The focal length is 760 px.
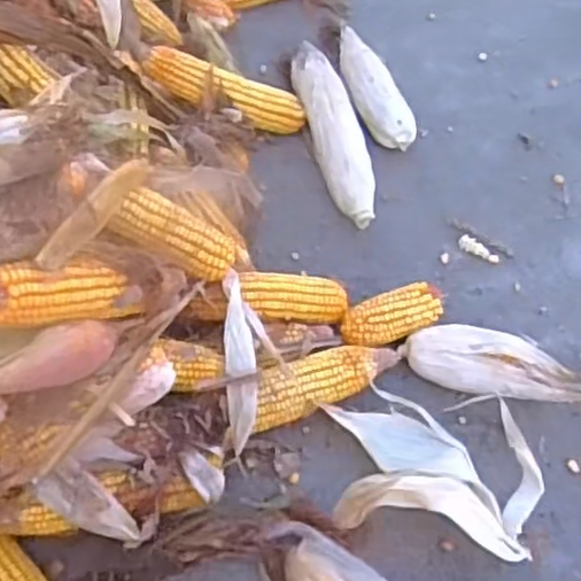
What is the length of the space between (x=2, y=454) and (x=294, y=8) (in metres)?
0.704

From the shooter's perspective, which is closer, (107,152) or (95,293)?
(95,293)

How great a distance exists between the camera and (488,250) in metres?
0.812

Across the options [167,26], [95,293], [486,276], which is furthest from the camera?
[167,26]

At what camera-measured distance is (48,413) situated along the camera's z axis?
59.1cm

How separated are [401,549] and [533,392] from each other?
190 mm

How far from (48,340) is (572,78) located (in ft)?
2.372

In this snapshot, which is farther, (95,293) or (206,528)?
(206,528)

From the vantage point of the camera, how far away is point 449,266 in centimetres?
81.7

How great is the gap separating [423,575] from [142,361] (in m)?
0.311

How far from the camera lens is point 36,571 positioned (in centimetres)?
64.5

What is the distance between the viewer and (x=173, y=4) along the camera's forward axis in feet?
3.173

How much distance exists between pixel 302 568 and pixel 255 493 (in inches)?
3.47

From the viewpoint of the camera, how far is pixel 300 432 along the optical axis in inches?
28.67

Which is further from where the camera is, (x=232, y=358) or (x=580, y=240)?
(x=580, y=240)

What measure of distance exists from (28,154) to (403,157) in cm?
47.4

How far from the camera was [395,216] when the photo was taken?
0.846 metres

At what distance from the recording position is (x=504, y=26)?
989 mm

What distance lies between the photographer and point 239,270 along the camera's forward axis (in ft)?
2.445

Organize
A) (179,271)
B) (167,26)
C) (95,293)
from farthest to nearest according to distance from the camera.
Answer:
(167,26)
(179,271)
(95,293)

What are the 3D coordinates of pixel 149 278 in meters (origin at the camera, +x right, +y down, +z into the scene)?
(-0.118, -0.010, 0.629)

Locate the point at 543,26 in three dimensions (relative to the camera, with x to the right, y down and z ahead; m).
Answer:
(0.331, -0.345, 0.984)

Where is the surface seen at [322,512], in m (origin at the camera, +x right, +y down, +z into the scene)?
(0.028, 0.199, 0.685)
